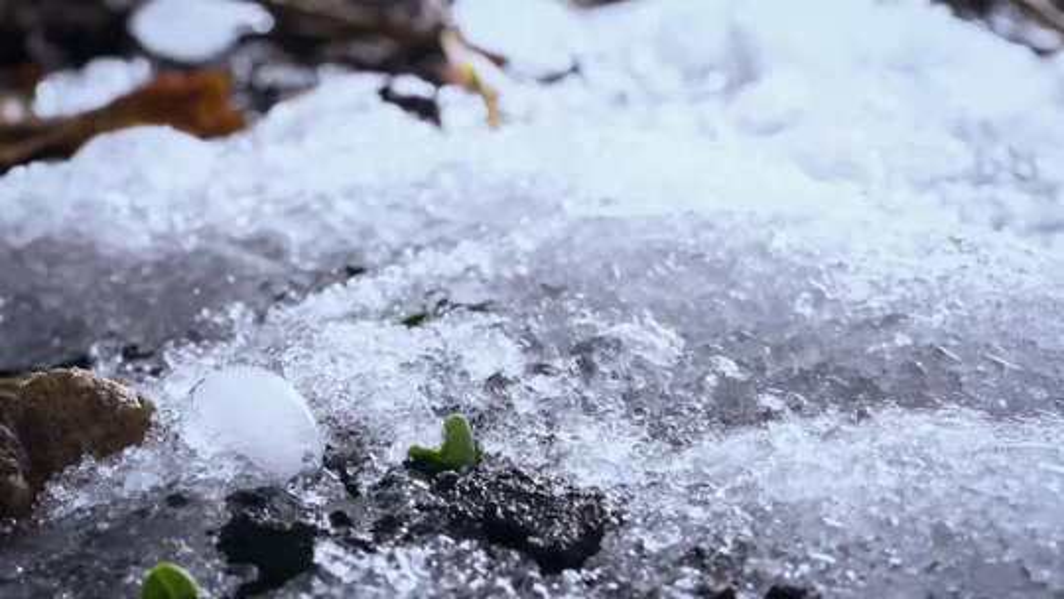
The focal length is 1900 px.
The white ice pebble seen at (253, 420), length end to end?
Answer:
2.0 cm
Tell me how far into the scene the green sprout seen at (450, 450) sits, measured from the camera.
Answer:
26.5 cm
